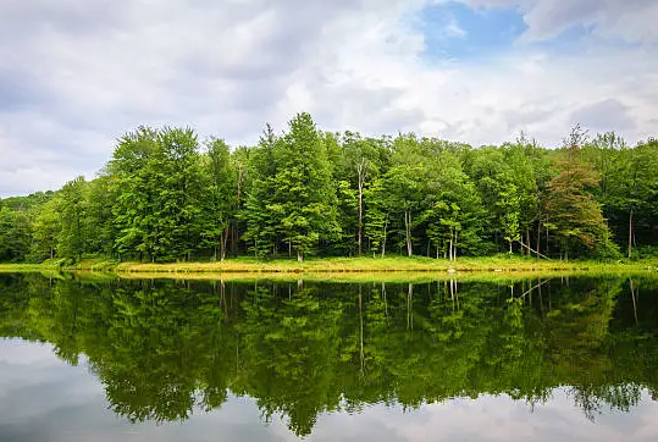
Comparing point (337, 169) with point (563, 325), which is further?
point (337, 169)

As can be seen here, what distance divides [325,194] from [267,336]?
4064 cm

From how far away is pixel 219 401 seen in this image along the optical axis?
9.42 meters

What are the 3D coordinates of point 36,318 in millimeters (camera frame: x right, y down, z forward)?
(-12807, 4238, 20952)

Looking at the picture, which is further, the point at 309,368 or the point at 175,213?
the point at 175,213

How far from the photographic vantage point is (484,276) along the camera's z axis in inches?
1722

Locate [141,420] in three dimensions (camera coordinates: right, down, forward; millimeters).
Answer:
(-3286, 3485, 8431)

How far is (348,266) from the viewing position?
49787 mm

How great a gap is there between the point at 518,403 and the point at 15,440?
8830 millimetres

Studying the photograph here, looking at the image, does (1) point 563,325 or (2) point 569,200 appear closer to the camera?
(1) point 563,325

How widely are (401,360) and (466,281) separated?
27.1m

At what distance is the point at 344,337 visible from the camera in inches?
604

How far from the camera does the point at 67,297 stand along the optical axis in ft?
96.1

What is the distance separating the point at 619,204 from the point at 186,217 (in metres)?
51.8

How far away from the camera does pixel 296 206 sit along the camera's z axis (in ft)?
174

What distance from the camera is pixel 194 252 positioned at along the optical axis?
5972 centimetres

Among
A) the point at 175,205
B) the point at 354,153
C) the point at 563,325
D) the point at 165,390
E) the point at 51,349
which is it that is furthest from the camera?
the point at 354,153

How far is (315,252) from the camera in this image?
5720 cm

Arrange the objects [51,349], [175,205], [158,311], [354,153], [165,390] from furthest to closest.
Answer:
[354,153] → [175,205] → [158,311] → [51,349] → [165,390]

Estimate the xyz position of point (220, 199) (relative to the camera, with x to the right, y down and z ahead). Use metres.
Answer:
(-13.06, -2.57, 57.90)

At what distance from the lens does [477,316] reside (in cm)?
1942

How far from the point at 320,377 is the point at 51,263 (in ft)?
267

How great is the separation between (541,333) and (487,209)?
1841 inches
